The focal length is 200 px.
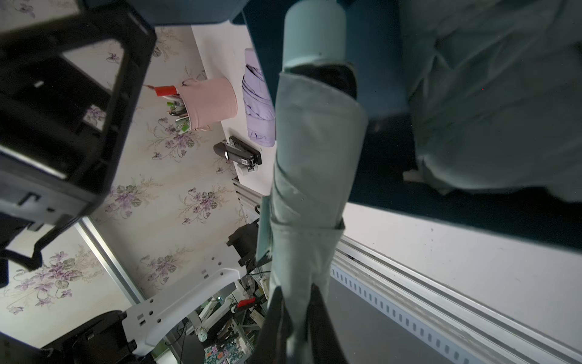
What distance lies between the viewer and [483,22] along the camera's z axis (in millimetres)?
68

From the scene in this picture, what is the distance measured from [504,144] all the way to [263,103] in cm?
32.9

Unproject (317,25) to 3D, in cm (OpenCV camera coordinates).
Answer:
(0.9, -5.2, 7.3)

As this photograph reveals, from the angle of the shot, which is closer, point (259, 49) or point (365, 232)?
point (259, 49)

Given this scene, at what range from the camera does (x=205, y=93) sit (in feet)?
1.43

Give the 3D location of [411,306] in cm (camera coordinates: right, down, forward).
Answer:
(18.2, 17.9, 31.2)

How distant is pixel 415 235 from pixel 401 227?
0.02 m

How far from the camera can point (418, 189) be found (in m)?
0.12

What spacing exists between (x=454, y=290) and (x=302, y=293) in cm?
27.6

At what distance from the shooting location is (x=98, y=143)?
0.324 ft

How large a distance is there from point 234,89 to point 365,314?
0.53 meters

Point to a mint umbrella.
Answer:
(312,157)

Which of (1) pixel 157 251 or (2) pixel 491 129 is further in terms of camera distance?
(1) pixel 157 251

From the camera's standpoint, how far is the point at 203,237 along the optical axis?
694 millimetres

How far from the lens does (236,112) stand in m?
0.50

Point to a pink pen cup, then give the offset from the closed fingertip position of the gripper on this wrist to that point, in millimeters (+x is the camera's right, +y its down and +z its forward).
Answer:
(210, 103), offset (-179, -208, 351)

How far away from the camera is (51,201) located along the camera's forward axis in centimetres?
9.0

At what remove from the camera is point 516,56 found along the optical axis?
0.212ft

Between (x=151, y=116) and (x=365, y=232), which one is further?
(x=151, y=116)
